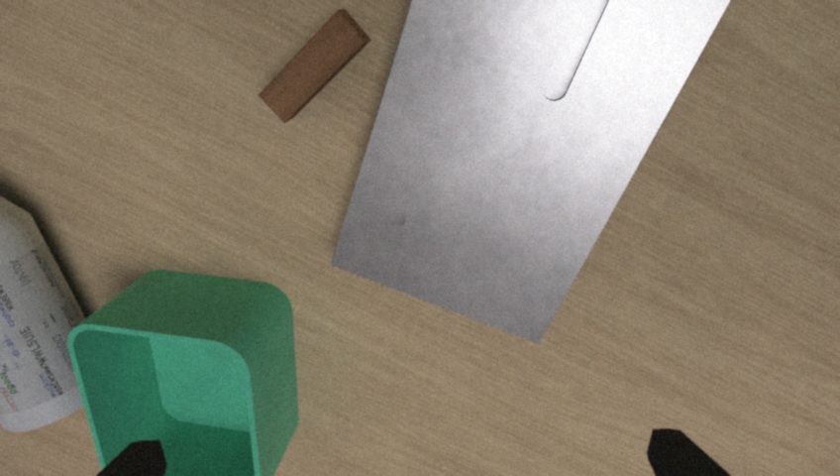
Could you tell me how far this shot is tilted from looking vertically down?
26 deg.

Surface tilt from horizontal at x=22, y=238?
85 deg.

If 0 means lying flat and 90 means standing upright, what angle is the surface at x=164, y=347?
0 deg.

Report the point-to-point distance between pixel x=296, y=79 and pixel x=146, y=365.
9.3 in.

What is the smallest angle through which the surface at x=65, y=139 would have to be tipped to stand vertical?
90 deg.

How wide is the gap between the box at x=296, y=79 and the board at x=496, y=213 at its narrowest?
0.6 in.

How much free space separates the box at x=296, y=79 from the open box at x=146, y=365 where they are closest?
4.4 in.

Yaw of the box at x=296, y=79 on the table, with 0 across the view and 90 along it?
42 deg.

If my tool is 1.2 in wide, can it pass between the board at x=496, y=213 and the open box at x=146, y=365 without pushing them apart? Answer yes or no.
Yes.

